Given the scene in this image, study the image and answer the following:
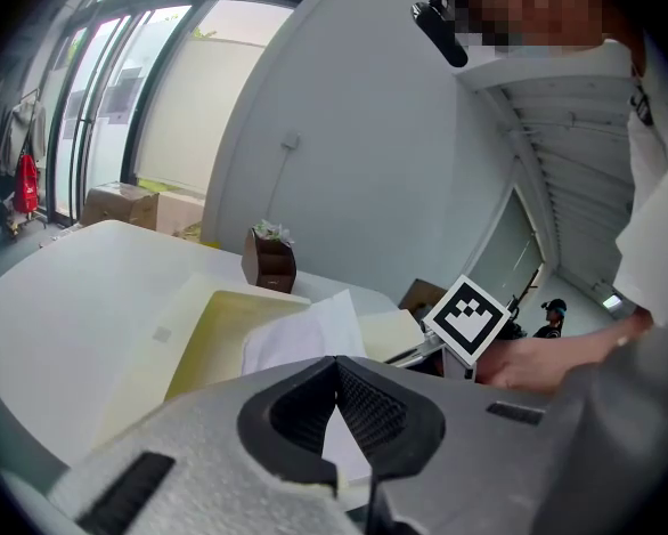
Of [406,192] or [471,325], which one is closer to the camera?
[471,325]

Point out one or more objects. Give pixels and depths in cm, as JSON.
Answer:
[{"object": "small brown box", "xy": [268, 262], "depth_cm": 40.2}, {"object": "paper", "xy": [304, 333], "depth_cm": 27.7}]

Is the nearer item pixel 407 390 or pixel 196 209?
pixel 407 390

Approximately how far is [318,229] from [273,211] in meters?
0.303

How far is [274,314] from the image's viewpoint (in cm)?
31.1

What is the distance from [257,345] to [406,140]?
4.345ft

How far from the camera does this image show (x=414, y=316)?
1562 mm

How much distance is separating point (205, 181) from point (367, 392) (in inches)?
60.73

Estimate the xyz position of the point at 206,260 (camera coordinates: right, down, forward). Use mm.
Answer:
(-360, -22, 424)

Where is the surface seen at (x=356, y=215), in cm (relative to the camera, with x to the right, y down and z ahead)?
(14.5, -34.4, 109.6)

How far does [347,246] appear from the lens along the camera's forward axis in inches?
46.44

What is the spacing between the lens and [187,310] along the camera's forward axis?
20.0cm

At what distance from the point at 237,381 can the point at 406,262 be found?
4.698ft

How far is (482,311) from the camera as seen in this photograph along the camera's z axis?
0.130 m

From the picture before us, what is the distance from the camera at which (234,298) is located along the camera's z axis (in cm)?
28.1

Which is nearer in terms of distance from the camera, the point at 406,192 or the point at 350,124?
the point at 350,124

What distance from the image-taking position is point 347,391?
8.5 cm

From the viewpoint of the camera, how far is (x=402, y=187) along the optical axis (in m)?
1.076
